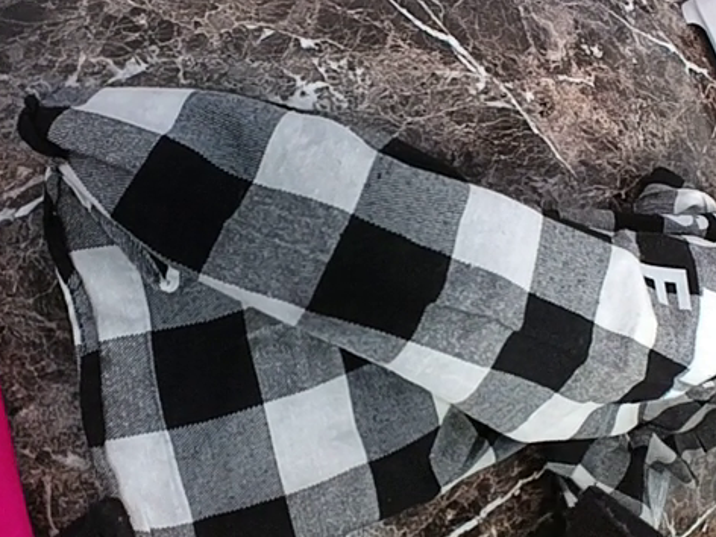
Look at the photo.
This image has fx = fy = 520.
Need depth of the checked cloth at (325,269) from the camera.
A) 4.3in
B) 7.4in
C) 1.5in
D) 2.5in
B
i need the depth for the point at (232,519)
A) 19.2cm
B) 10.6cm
A
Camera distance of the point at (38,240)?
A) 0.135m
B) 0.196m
B
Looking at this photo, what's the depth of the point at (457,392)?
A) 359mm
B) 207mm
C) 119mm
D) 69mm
B
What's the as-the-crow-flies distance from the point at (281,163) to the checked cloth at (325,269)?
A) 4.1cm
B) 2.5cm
A
